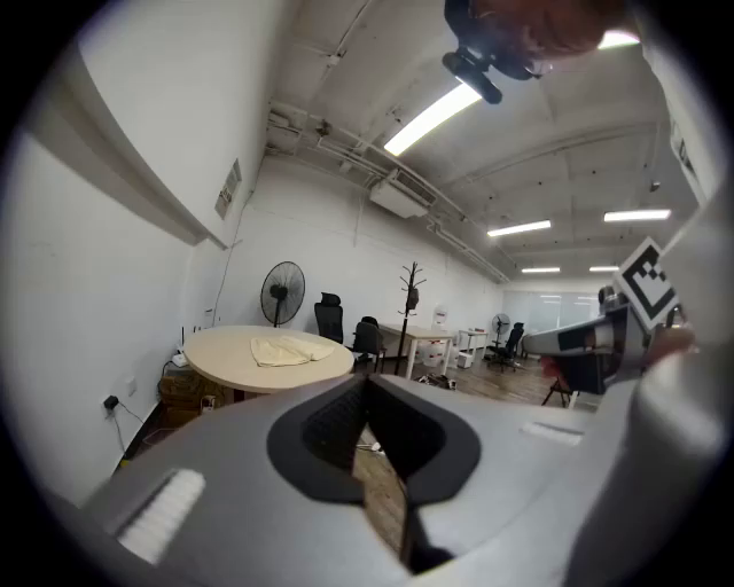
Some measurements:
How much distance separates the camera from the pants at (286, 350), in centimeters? 86.9
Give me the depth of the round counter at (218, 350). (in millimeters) 633
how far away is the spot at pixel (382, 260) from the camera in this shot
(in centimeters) 321.4
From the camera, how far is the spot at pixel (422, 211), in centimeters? 292.4
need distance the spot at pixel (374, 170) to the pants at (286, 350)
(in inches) 108.2
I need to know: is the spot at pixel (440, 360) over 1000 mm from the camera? Yep
